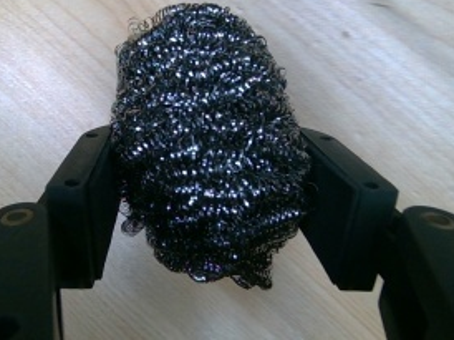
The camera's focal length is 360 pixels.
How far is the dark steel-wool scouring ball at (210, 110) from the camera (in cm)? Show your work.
Real span ≈ 5.8 cm
Endpoints: (210, 4), (210, 281)
Span in pixels = 281 − 4 = 277 px
Depth = focal length × real span ÷ span in pixels = 360 × 5.8 ÷ 277 = 7.5 cm
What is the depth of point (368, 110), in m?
0.135
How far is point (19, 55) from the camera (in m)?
0.145
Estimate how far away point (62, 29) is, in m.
0.142
